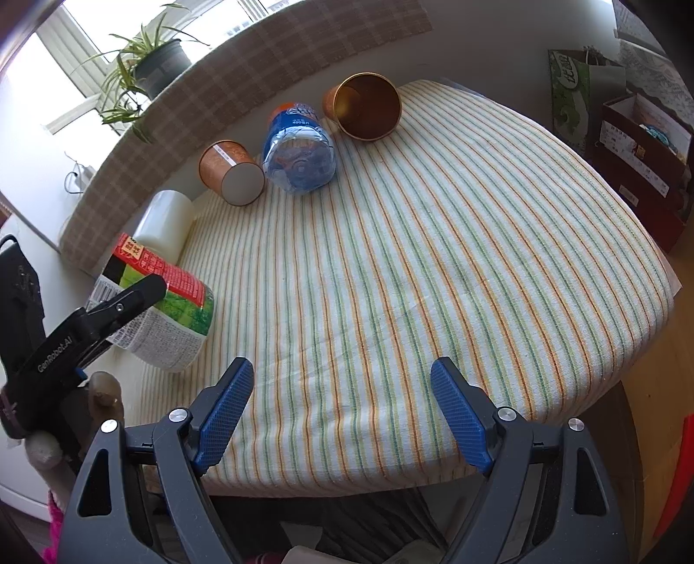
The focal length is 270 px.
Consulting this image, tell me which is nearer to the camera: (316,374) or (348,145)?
(316,374)

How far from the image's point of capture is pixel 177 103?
28.9 centimetres

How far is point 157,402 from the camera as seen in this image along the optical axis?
19.0cm

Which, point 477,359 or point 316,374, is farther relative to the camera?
point 316,374

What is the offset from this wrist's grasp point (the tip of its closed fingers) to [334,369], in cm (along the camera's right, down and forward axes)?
(-0.5, 0.7, 1.1)

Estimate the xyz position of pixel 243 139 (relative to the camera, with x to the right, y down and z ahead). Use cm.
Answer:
(-16.6, -25.1, 37.9)

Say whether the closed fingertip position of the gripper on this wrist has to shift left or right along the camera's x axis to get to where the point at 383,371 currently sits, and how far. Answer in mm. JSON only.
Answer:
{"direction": "right", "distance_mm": 20}

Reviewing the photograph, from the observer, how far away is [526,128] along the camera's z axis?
164mm

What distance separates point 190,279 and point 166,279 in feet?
0.080

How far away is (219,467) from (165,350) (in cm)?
8.9

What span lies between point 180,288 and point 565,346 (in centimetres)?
23.9

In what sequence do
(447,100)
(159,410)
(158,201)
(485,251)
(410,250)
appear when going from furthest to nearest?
(158,201) → (447,100) → (159,410) → (410,250) → (485,251)

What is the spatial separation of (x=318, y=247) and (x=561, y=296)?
6.45 inches

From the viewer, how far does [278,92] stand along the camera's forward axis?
329 mm

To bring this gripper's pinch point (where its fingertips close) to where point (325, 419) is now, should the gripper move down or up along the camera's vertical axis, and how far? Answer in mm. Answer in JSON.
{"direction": "down", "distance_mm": 32}

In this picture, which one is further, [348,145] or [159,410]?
[348,145]

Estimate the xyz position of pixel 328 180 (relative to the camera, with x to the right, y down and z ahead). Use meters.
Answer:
(-0.012, -0.098, 0.228)

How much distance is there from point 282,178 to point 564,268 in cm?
22.0

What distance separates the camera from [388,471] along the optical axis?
4.14 inches

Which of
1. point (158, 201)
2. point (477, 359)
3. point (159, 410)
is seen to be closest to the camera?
point (477, 359)

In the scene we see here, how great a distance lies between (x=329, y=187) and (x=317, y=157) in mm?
33

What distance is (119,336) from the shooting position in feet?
0.430

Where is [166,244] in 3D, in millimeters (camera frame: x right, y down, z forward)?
(-209, -53, 267)

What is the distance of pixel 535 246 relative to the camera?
0.122m

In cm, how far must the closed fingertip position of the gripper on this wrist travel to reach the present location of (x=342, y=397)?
2.0

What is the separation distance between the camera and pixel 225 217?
0.298 m

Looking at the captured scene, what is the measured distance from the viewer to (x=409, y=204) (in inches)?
7.02
